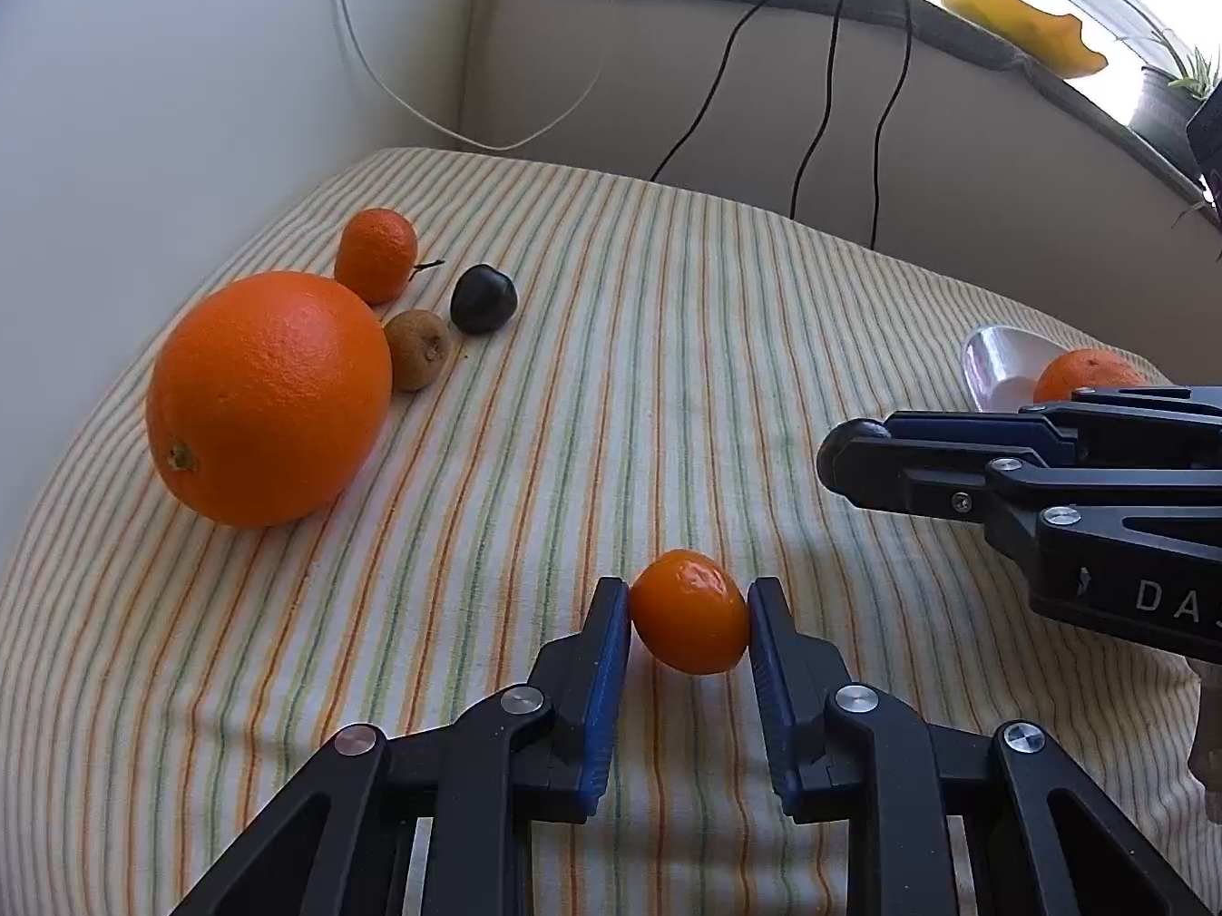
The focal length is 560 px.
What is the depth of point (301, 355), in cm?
10.2
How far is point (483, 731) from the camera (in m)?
0.070
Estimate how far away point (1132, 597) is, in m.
0.065
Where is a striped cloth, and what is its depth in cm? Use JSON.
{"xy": [664, 356], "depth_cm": 21.3}
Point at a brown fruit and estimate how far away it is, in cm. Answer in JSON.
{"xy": [416, 349], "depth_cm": 16.1}
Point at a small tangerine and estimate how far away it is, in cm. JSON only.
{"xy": [376, 254], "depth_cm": 17.7}
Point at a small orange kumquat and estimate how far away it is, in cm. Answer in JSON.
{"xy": [691, 612], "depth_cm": 11.3}
